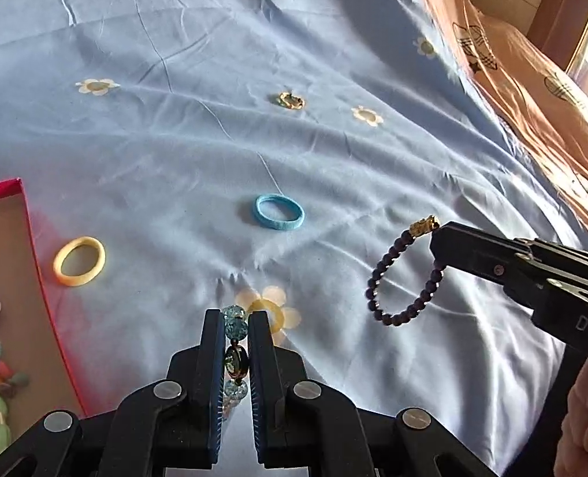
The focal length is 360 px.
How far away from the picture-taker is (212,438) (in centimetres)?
6.9

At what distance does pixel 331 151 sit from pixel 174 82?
19.5 cm

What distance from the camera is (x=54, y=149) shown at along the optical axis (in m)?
0.245

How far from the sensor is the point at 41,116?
0.269 m

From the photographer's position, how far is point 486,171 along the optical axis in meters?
0.525

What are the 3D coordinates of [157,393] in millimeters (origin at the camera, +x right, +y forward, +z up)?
(-31, 74, -37)

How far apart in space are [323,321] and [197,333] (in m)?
0.083

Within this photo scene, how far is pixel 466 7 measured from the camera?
3.043 ft

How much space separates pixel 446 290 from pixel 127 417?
0.266 m

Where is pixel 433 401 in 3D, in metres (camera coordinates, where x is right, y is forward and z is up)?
(0.097, 0.209, -0.107)

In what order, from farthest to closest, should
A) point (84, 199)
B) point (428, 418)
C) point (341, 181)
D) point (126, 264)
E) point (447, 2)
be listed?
point (447, 2)
point (341, 181)
point (84, 199)
point (126, 264)
point (428, 418)

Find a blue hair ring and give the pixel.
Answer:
[278, 213]

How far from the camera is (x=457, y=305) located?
0.871 ft

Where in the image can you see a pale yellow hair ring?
(79, 262)

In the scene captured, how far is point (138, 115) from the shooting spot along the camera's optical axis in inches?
12.15

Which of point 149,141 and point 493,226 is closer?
point 149,141

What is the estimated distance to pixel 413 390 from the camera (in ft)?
0.693

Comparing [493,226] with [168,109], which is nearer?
[168,109]

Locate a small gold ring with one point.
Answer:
(290, 101)

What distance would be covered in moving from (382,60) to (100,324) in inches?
24.29
